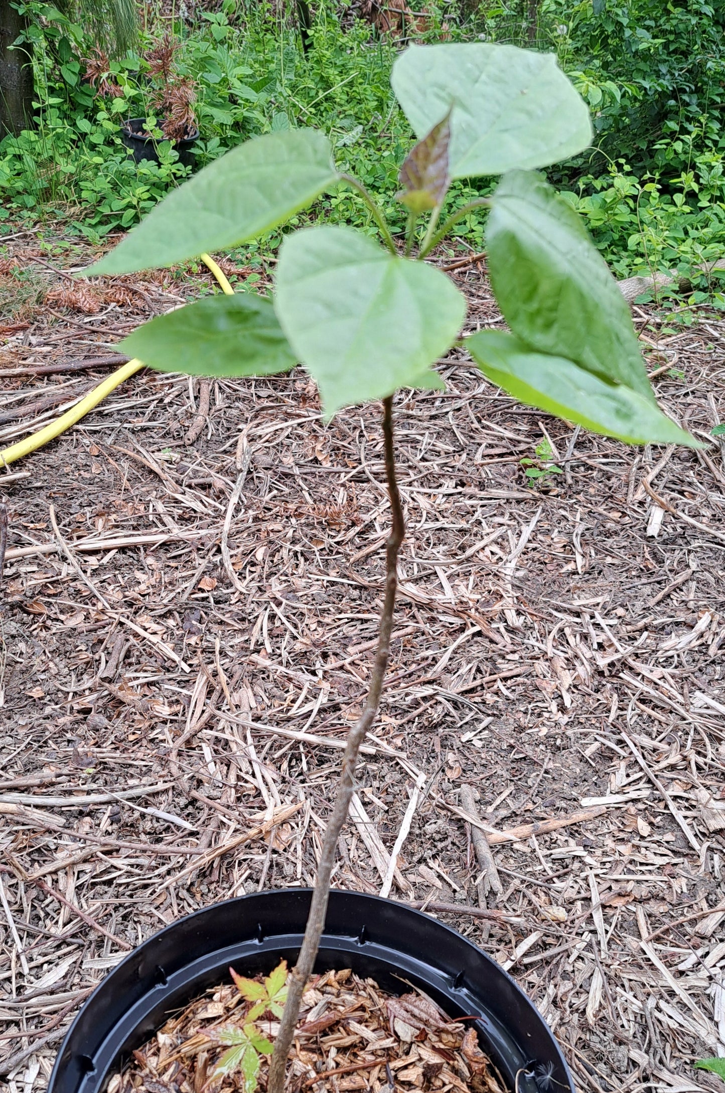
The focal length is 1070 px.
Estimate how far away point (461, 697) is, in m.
2.017
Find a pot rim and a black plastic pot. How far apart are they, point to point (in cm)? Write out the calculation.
Pot rim: at (153, 139), depth ≈ 348.5 cm
Black plastic pot: at (151, 144), depth ≈ 355.5 cm
Offset in the image plane ≈ 2.3 cm
Depth offset = 355.5 - 348.5 = 7.0 cm
Straight-line distance = √(offset in the image plane² + depth offset²) = √(2.3² + 7.0²) = 7.4 cm
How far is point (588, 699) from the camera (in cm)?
203.0
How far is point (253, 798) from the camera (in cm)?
185.1
